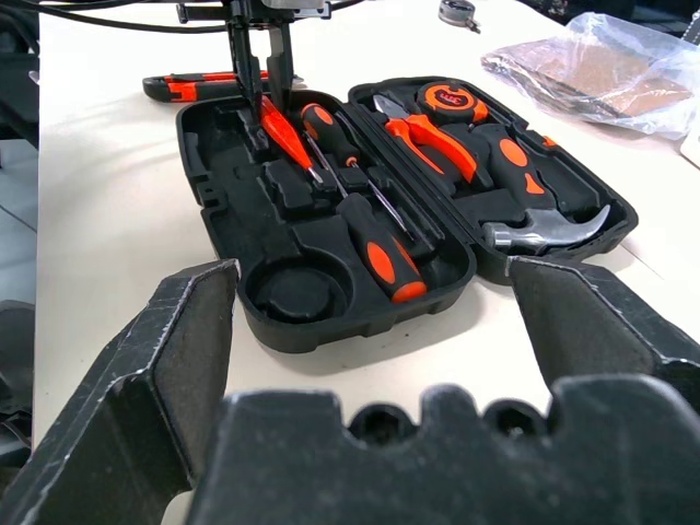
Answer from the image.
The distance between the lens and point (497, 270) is 27 centimetres.
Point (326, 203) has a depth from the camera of 29 centimetres.
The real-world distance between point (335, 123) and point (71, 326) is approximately 23 centimetres.
